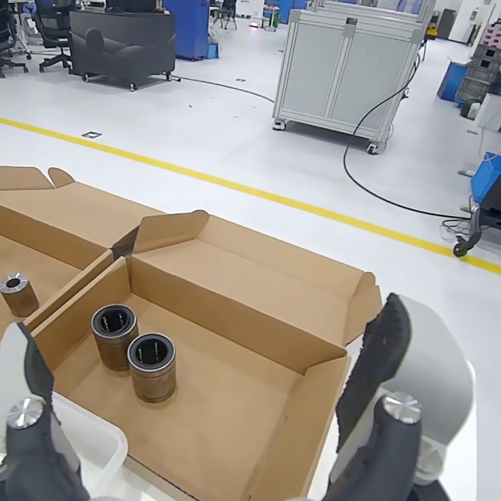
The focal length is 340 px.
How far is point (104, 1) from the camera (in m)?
3.327
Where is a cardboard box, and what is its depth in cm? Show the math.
Pixel: (234, 444)
Endpoints: (43, 322), (320, 453)
Span in pixels = √((320 - 43)² + (453 - 322)²) = 306 px
True span ≈ 33.3 cm
Distance = focal length × true span / span in pixels = 340 × 33.3 / 306 = 37.0 cm
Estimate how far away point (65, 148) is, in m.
2.246
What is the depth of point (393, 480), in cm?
6.8
